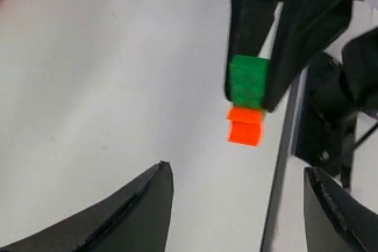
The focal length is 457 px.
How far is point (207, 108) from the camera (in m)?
0.54
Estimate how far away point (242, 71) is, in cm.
21.0
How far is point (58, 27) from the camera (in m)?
0.47
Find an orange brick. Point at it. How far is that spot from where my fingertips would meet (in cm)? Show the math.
Where the fingertips would meet: at (235, 174), depth ≈ 14.9 cm
Orange brick: at (245, 126), depth ≈ 22.1 cm
Forward = object depth − fingertip depth = 22.1 − 14.9 = 7.2 cm
Right of the fingertips ≈ 0.2 cm
Down from the fingertips ≈ -1.5 cm
Distance = √(forward² + right² + down²) = √(7.2² + 0.2² + (-1.5)²) = 7.4 cm
